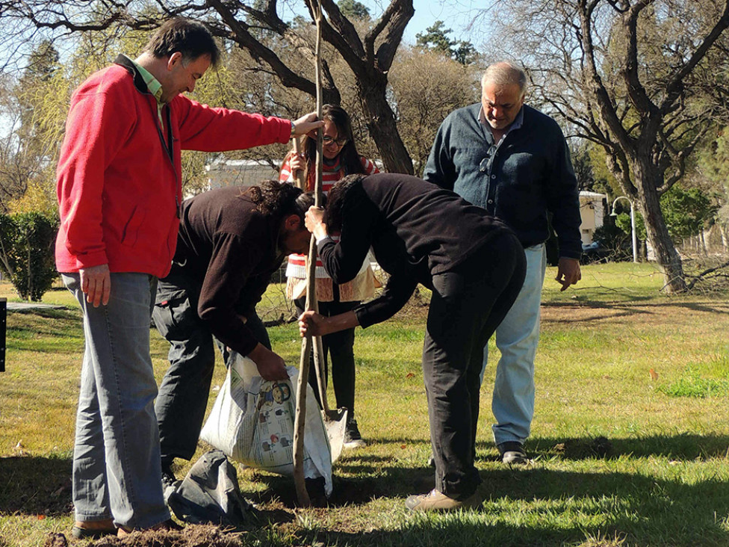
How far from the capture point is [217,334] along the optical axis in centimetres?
347

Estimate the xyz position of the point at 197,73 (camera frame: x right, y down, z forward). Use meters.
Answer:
(-0.66, -0.79, 3.05)

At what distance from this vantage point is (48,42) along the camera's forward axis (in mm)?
12053

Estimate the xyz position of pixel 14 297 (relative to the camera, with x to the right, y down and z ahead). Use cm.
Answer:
(-905, 61, 1975)

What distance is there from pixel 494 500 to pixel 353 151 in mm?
2276

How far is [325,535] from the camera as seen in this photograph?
3.11 m

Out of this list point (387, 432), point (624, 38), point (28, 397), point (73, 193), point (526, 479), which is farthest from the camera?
point (624, 38)

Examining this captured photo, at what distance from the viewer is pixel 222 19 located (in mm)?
12305

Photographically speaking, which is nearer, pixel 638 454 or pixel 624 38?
pixel 638 454

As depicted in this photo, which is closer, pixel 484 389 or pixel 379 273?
pixel 484 389

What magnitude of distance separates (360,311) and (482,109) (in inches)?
63.2

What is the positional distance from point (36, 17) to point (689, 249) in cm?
1417

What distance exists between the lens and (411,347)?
9481 mm

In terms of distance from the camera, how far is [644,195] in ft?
53.5

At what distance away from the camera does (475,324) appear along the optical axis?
330 cm

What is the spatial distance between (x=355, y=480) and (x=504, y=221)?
1616mm

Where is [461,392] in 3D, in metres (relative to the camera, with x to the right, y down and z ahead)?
(0.41, 0.51, 3.29)

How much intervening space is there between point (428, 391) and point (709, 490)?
4.65 feet

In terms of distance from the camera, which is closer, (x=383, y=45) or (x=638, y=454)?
(x=638, y=454)

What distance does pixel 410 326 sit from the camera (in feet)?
37.9

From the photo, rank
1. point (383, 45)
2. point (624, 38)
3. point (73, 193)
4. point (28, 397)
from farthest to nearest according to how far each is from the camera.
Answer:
point (624, 38), point (383, 45), point (28, 397), point (73, 193)

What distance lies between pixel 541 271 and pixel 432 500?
166cm

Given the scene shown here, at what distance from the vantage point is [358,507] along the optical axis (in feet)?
11.6
